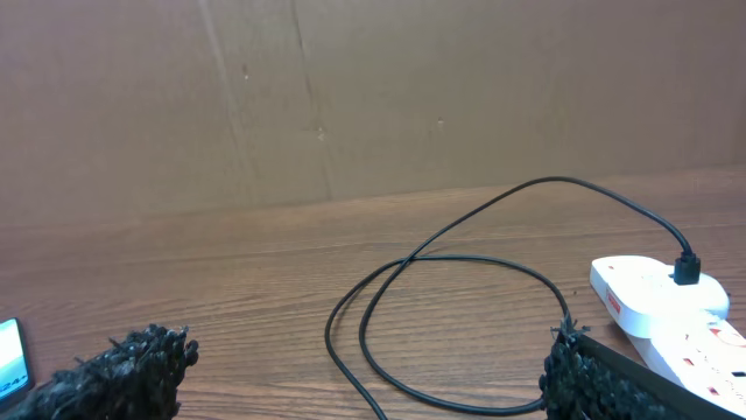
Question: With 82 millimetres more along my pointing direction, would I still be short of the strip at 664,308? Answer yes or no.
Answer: Yes

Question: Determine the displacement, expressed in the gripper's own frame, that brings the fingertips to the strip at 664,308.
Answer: You'd move 208 millimetres to the right, 103 millimetres down and 142 millimetres forward.

